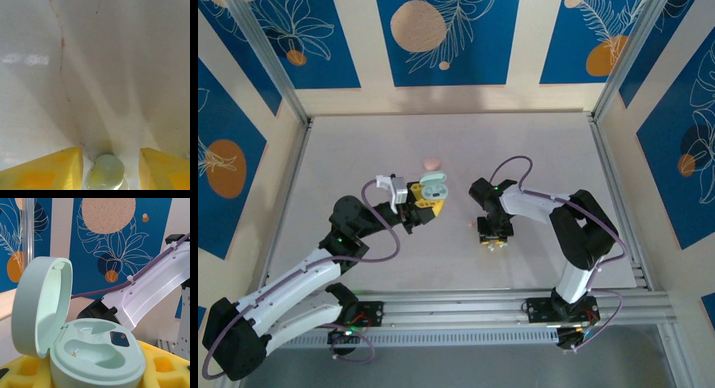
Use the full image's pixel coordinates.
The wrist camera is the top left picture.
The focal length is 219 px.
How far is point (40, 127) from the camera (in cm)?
9.1
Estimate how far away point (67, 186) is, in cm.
6.6
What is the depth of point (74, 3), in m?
0.06
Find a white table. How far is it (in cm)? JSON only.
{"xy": [181, 58], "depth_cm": 6.9}
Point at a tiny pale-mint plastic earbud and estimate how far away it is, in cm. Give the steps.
Pixel: (105, 175)
Opposite edges: (90, 168), (120, 186)
Apparent size = √((120 − 90)² + (186 − 168)²) = 35 px
Physical size ≈ 1.4 cm
Depth = focal length × physical size / apparent size = 219 × 1.4 / 35 = 8.8 cm
